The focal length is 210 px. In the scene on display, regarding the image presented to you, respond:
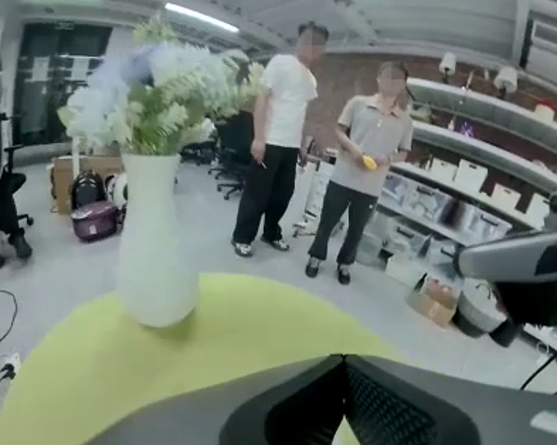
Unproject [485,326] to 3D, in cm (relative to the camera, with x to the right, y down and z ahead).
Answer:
(122.0, 60.6, 80.4)

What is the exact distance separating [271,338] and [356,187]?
3.381 ft

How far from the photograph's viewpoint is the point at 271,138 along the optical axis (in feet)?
3.82

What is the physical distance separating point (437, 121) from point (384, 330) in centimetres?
161.6

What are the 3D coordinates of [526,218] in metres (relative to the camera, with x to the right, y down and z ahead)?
(1.493, -0.098, 0.782)

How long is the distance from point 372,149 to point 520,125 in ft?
3.71

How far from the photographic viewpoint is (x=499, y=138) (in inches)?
41.13

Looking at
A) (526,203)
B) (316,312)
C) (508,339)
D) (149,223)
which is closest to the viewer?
(149,223)

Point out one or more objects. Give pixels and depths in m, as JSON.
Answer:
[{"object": "vase", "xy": [152, 257], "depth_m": 0.173}]

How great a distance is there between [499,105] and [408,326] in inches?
58.47

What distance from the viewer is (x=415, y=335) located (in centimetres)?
88.8

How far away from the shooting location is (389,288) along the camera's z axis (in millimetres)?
1253

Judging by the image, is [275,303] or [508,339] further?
[508,339]

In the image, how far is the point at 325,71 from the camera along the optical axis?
2.29 m

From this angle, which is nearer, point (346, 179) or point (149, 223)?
point (149, 223)

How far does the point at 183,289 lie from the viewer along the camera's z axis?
0.19 meters

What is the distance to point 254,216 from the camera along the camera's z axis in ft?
4.27

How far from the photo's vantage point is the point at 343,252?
1.26m
